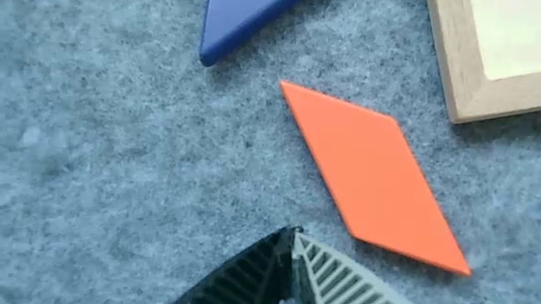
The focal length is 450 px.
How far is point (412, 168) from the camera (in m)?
0.122
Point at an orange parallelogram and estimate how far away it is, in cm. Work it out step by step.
Pixel: (375, 181)
Opposite edges: (334, 198), (414, 159)
Size in the image = √((414 − 334)² + (198 − 159)²) = 89 px
Physical size ≈ 2.4 cm
Depth = focal length × physical size ÷ size in the image = 450 × 2.4 ÷ 89 = 12.1 cm
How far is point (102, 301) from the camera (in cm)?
13.5
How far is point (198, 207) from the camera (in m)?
0.134
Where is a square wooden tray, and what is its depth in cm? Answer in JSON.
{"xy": [535, 9], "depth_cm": 12.9}
